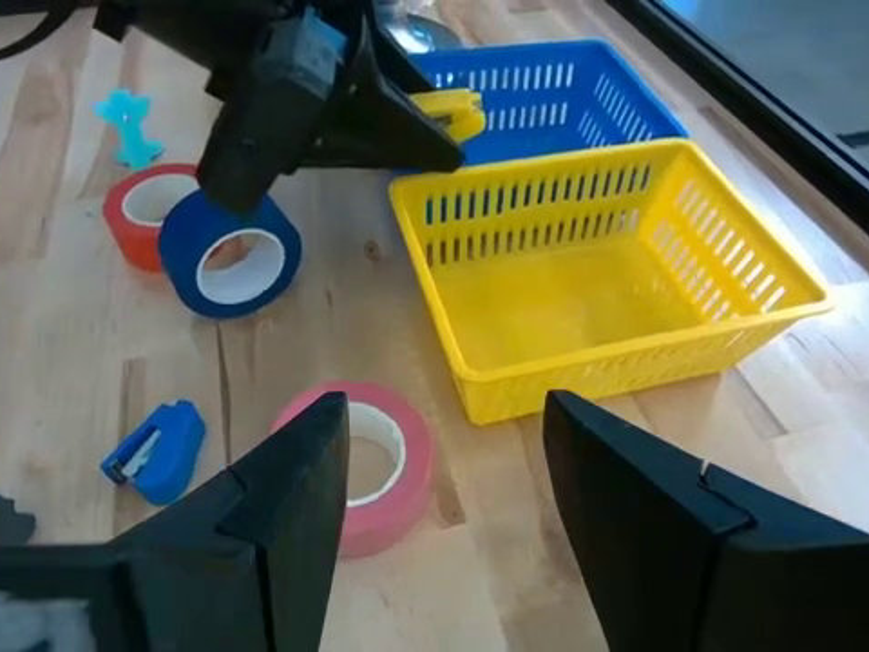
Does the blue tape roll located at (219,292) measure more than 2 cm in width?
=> Yes.
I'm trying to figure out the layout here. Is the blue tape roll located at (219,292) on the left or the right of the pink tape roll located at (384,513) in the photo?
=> Left.
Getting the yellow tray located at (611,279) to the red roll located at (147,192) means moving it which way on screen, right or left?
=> Left.
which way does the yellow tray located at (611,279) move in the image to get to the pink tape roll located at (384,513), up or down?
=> Down.
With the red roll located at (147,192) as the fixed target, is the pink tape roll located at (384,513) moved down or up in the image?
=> Up.
